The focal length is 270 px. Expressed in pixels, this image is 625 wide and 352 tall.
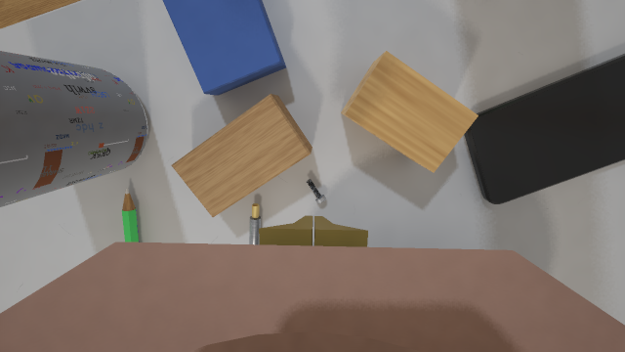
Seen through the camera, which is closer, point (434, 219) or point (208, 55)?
point (208, 55)

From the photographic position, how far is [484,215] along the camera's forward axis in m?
0.202

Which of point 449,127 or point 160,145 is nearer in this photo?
point 449,127

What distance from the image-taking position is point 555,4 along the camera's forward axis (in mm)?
166

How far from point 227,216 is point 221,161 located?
6.0cm

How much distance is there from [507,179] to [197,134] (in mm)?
223

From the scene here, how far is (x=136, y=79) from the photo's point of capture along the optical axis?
18.7cm

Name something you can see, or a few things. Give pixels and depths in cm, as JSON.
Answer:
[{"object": "can", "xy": [62, 125], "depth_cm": 12.8}, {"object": "phone", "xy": [551, 133], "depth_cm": 17.7}, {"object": "bolt", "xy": [315, 192], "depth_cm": 19.7}, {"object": "box", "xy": [226, 41], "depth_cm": 15.6}, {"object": "plug", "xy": [254, 225], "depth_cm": 20.2}, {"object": "block", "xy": [243, 155], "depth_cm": 16.6}]

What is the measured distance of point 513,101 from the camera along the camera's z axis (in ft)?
0.573

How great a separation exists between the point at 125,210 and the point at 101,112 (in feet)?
0.274

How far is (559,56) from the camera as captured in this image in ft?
0.568

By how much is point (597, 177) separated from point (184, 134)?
301mm

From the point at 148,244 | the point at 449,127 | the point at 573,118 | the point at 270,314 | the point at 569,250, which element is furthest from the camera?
the point at 569,250

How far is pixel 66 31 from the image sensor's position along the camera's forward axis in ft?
0.592

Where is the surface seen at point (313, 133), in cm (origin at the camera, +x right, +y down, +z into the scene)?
(0.1, -3.1, 19.1)

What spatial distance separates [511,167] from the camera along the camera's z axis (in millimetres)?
184

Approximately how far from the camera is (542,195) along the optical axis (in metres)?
0.196

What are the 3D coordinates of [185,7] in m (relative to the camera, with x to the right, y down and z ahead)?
(-0.073, -0.097, 0.152)
